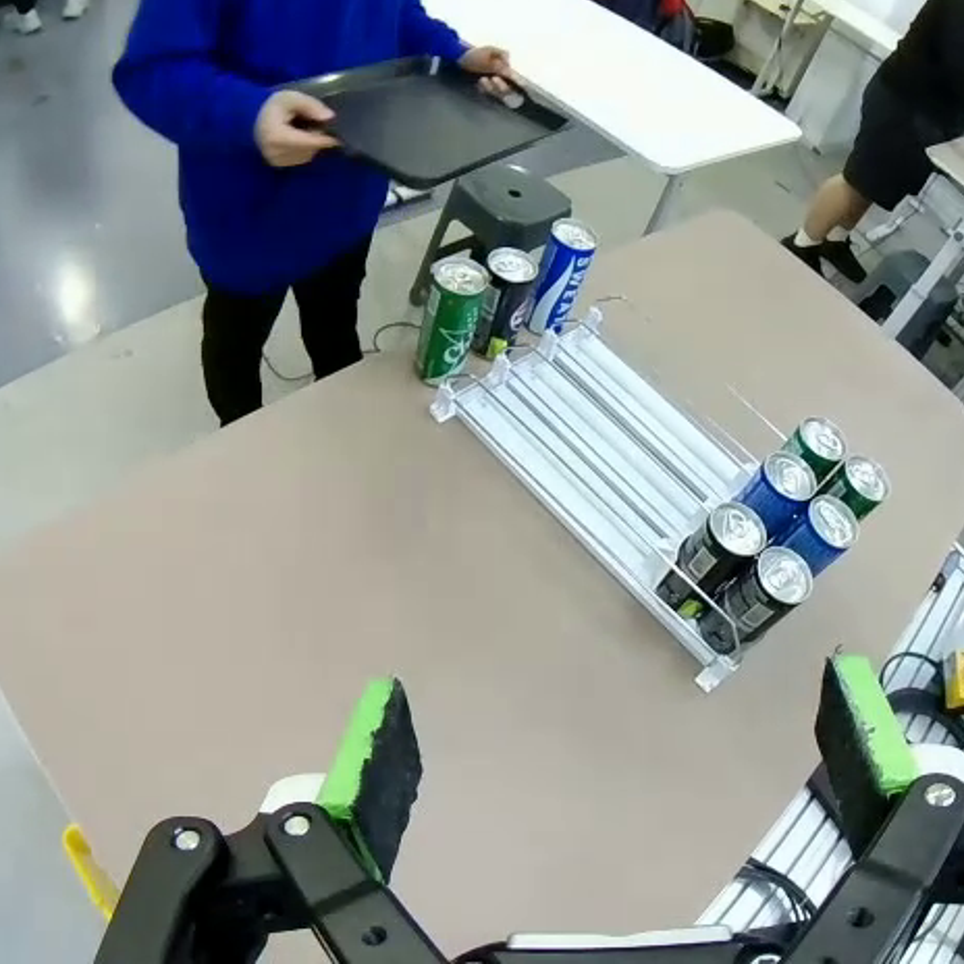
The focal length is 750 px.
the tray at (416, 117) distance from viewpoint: 806 mm.
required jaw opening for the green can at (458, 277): 47 mm.
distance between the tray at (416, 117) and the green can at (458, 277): 285 mm.
